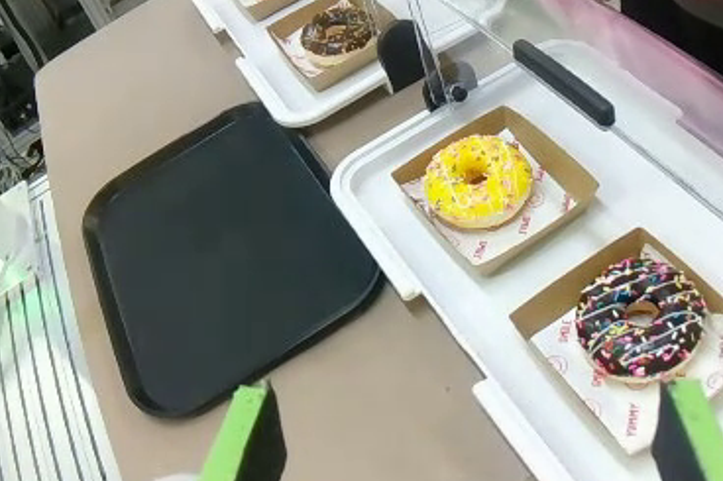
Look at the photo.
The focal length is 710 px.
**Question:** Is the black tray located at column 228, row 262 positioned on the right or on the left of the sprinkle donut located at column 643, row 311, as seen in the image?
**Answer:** Left.

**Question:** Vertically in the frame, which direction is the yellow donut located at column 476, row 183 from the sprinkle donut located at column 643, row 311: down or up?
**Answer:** Up.

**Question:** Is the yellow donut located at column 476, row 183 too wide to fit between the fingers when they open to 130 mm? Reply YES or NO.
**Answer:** NO.

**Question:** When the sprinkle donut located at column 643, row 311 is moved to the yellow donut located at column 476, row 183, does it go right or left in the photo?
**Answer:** Left.

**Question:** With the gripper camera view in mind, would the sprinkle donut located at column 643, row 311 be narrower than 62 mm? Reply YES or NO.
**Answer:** NO.

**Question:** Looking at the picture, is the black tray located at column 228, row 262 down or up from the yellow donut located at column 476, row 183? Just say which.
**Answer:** Down.

